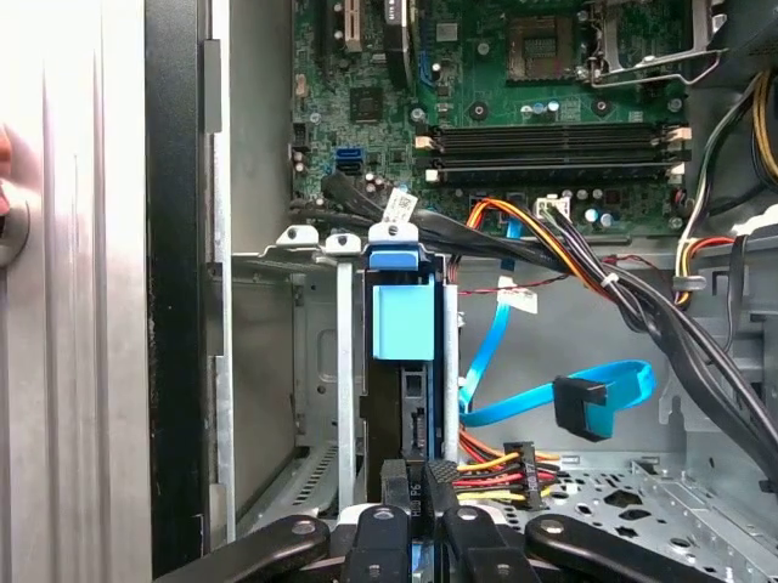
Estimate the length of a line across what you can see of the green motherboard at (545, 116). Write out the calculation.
Physical span ≈ 24.3 cm
Edge pixels: (293, 111), (684, 120)
Span in pixels = √((684 - 293)² + (120 - 111)²) = 391 px
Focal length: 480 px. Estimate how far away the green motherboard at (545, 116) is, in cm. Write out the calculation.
Depth = focal length · physical span / span in pixels = 480 · 24.3 / 391 = 29.8 cm
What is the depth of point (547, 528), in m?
0.105
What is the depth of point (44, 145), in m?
0.355
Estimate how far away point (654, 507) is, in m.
0.256
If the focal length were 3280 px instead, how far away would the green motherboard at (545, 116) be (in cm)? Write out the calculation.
Depth = focal length · physical span / span in pixels = 3280 · 24.3 / 391 = 203.8 cm
